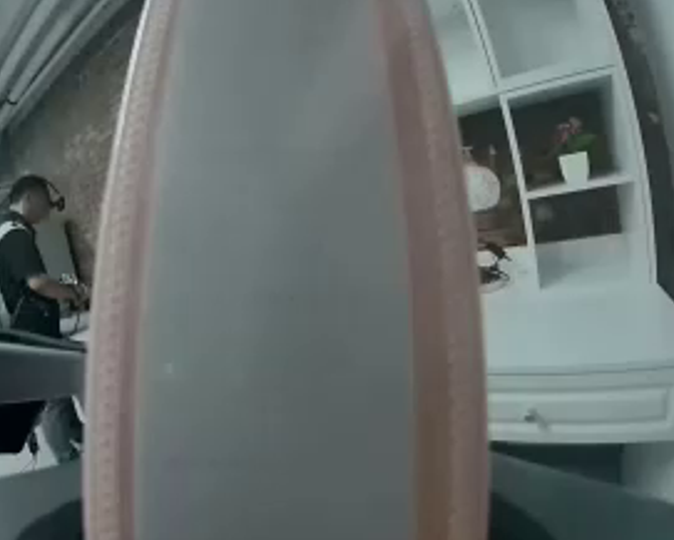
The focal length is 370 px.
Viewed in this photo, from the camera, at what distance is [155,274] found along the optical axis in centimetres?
6.3

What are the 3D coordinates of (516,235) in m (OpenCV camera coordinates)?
(0.585, -0.108, 1.179)

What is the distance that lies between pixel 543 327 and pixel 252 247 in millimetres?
801

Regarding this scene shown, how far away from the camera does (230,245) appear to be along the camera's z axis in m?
0.068

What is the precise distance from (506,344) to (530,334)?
58 mm

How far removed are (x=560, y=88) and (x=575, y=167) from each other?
0.627 ft

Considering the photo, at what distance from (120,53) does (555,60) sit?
2.138 meters

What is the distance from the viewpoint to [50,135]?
2.259 meters

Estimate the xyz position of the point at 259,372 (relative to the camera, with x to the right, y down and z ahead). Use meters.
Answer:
(-0.014, 0.019, 0.065)

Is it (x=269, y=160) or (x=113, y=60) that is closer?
(x=269, y=160)

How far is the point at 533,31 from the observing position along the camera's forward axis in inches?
35.95

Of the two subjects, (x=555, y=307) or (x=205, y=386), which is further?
(x=555, y=307)

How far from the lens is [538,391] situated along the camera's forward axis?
606 millimetres

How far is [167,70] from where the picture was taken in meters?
0.069

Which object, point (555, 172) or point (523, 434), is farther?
point (555, 172)

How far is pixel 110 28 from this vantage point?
1.728 meters

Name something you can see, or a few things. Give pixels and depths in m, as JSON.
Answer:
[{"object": "board", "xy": [284, 215], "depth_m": 0.071}]

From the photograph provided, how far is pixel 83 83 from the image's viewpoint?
1.948 m
